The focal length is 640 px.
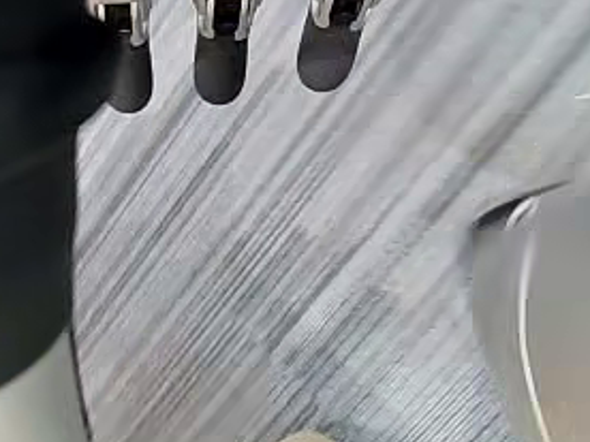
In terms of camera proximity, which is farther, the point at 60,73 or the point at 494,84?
the point at 494,84

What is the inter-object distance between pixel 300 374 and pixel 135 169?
27.0cm

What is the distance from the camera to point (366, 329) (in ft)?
1.967

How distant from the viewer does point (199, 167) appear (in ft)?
2.161

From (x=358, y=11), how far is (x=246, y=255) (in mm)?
490

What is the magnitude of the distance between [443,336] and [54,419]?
53.1cm

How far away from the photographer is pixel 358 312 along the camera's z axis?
602 mm

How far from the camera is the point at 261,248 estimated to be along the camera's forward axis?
634 mm

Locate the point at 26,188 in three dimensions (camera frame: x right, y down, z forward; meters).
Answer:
(-0.025, -0.003, 0.058)

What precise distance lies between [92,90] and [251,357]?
59.5 centimetres

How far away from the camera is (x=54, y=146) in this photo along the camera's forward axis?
59mm

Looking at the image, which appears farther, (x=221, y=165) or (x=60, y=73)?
(x=221, y=165)

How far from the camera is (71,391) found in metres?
0.076

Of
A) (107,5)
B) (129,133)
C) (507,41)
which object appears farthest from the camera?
(129,133)

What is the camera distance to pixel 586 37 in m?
0.537

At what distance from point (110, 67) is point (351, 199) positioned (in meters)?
0.544

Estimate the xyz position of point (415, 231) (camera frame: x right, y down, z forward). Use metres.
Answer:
(0.101, 0.008, 0.584)

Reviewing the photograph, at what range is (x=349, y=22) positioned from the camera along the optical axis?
6.47 inches

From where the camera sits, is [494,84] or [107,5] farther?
[494,84]

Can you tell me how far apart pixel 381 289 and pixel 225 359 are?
169 millimetres

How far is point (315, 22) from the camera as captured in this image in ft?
0.542

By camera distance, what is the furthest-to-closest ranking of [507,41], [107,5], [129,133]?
[129,133], [507,41], [107,5]

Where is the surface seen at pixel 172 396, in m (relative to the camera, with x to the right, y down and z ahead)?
(-0.125, 0.178, 0.669)
